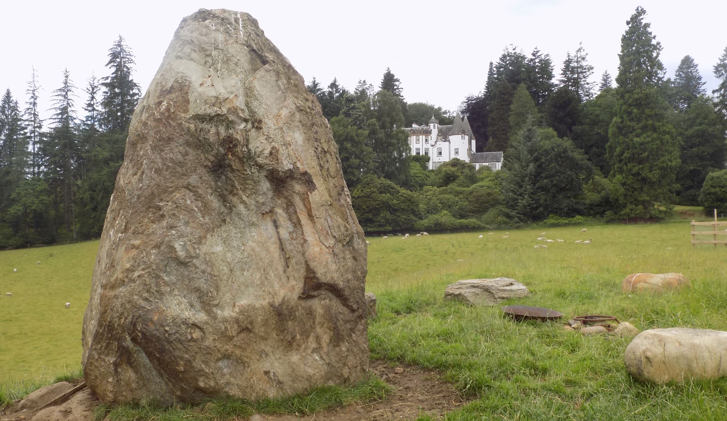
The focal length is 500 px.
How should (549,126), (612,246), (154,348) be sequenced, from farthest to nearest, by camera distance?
(549,126), (612,246), (154,348)

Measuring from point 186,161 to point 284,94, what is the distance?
53.3 inches

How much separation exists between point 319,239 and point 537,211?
34.9m

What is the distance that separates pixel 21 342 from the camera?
12.5 m

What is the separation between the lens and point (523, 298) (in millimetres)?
9359

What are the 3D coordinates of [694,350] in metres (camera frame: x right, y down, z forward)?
(3.13, 1.33, 4.70)

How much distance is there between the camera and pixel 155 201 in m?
4.79

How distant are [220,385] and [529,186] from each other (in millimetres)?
36090

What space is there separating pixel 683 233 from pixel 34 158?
161 ft

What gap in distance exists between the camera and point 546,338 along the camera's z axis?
259 inches

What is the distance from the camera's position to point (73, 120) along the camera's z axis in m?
42.4

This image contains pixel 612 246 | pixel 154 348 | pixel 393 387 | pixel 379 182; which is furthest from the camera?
pixel 379 182

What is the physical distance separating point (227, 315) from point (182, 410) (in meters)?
0.93

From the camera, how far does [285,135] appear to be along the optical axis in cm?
539

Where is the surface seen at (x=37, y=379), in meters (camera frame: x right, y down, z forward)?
(-4.49, 2.33, 6.85)

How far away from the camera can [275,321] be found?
491cm

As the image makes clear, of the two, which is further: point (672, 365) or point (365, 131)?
point (365, 131)

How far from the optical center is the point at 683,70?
5700cm

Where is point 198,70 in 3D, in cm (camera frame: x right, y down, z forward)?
(-171, -146, 518)

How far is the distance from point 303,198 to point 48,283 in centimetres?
2255

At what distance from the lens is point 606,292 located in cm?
935

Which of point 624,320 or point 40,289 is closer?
point 624,320
